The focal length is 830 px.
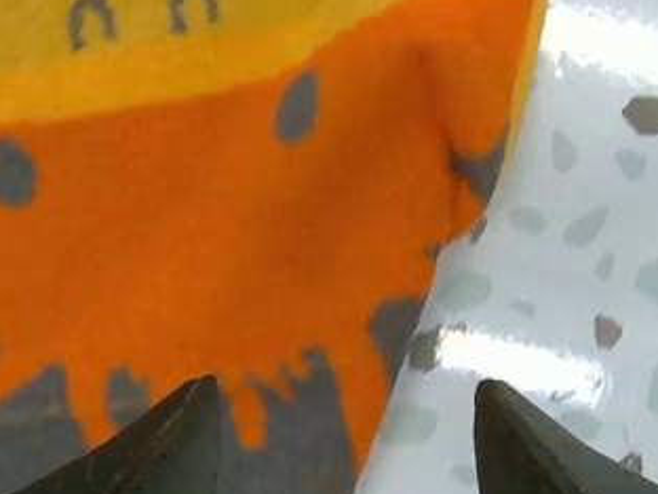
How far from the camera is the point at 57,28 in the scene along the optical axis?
0.773ft

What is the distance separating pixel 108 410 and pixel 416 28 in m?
0.145

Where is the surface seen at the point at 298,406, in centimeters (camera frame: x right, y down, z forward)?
(-0.9, 4.7, 24.3)

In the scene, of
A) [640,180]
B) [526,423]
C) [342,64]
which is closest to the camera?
[526,423]

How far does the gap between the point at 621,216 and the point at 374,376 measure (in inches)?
3.38

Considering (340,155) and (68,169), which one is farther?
(68,169)

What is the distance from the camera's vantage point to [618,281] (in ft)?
0.804

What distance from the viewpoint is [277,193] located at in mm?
230

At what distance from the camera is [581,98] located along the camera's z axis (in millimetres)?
234

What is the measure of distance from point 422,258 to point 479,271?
0.094 feet

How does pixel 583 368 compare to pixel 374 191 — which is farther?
pixel 583 368

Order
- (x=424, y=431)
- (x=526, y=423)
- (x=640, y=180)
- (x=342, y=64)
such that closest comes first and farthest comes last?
(x=526, y=423)
(x=342, y=64)
(x=640, y=180)
(x=424, y=431)

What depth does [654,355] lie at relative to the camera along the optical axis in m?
0.250

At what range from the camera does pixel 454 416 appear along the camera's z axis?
0.259 metres

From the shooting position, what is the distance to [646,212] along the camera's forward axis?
240 millimetres

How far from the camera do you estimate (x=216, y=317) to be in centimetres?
24.2

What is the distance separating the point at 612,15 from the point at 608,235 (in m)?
0.061

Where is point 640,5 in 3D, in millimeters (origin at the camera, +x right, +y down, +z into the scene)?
(85, -65, 227)

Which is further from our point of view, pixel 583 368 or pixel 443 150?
pixel 583 368

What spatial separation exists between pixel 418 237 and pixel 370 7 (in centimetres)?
6.1

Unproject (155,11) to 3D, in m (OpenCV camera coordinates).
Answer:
(-0.048, -0.064, 0.233)

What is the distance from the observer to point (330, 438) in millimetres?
244

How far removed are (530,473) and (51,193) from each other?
7.26 inches
